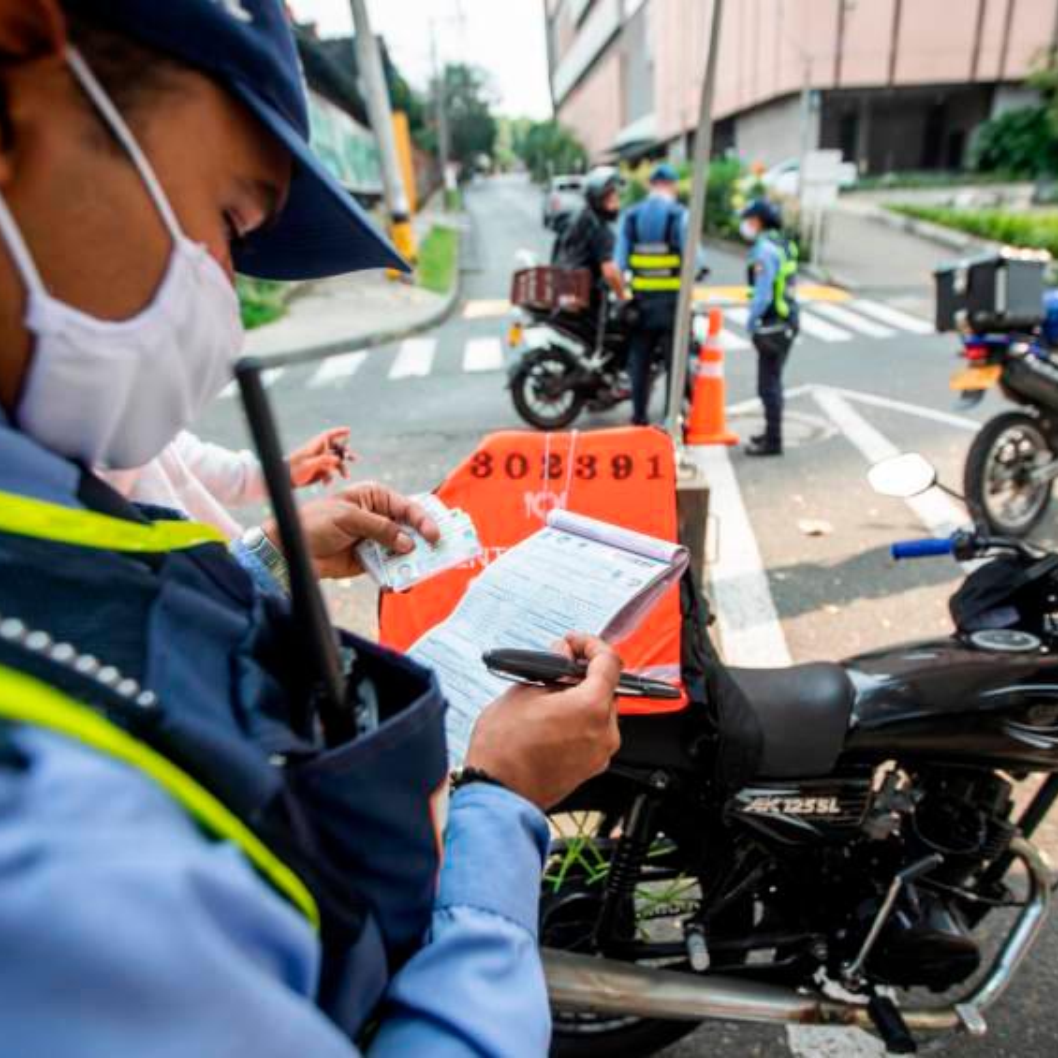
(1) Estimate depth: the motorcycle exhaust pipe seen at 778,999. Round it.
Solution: around 180 centimeters
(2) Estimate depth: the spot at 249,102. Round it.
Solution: around 104 centimeters
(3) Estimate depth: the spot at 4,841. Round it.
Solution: around 80 centimeters
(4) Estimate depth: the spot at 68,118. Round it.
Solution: around 94 centimeters
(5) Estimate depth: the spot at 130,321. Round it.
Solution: around 101 centimeters
